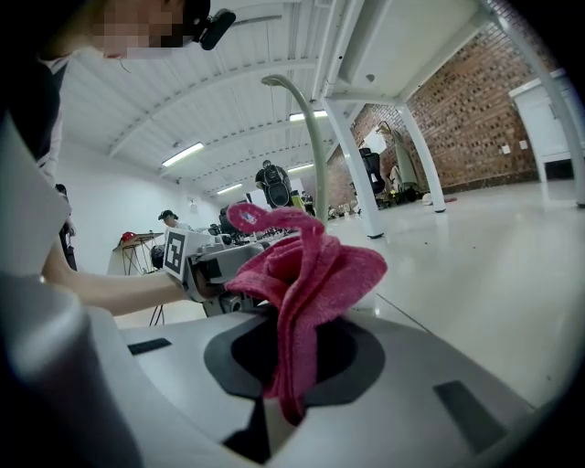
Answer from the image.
The camera sees the spot at (293,139) at a depth of 13.4 feet.
The real-world distance between the spot at (203,225) and the spot at (293,139) is approximately 14.8 feet.
Seen from the camera, the spot at (257,141) lies at a depth of 11.9 feet.
Comparing the spot at (228,123) with the spot at (360,152), the nearer to the camera is the spot at (360,152).
From where the picture was taken, the spot at (383,138) is about 6.4 feet away.
The spot at (369,171) appears at a camera distance of 7.1 feet.
The spot at (203,225) has a depth from the camera of 15.4 feet.
The distance of the spot at (360,152) from the spot at (228,123) is about 10.0 feet.
